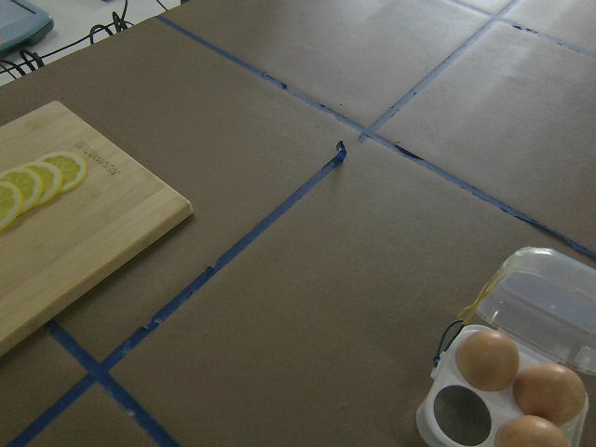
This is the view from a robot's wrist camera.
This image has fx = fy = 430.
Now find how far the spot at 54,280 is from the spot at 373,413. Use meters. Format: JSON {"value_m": 0.292}
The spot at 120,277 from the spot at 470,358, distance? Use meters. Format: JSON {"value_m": 0.308}
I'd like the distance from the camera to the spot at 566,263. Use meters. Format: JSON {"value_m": 0.272}
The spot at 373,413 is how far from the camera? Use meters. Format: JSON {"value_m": 0.342}
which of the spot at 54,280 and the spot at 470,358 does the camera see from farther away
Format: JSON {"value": "spot at 54,280"}
